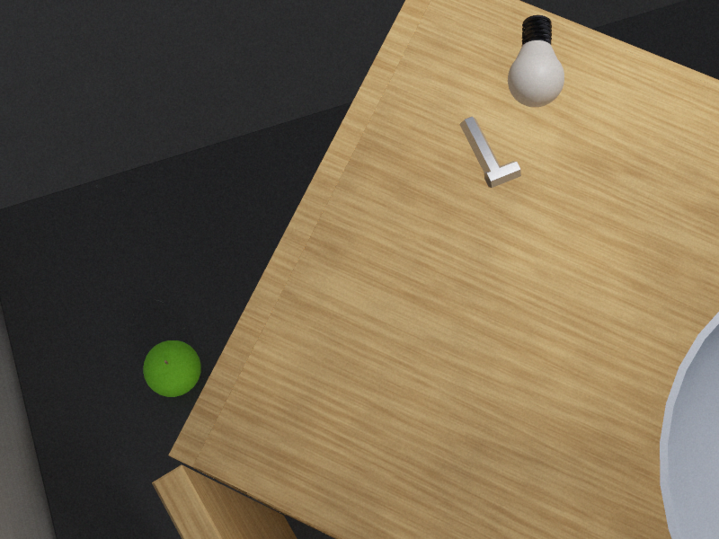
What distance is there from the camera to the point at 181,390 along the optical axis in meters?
0.970

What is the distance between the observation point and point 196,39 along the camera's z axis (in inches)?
87.45

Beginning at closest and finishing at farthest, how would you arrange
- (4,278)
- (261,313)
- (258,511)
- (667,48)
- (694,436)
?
(694,436) → (261,313) → (258,511) → (4,278) → (667,48)

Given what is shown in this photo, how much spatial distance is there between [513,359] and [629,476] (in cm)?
6.7

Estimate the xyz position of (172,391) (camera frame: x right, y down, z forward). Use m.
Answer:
(-0.204, 0.132, 0.967)

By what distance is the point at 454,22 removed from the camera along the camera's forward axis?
435 millimetres

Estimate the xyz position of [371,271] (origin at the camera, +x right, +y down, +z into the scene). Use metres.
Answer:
(0.005, 0.001, 0.397)

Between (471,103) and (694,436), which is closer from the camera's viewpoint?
(694,436)

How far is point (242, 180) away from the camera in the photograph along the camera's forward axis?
1.088 metres

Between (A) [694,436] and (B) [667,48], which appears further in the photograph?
(B) [667,48]

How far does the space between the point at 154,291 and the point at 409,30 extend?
682 mm

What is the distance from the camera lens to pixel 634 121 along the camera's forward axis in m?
0.420

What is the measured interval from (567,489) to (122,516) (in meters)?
0.713

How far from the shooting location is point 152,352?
3.191ft

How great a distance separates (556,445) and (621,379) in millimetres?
41

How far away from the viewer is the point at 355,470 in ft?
1.216

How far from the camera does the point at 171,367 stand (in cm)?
96.0
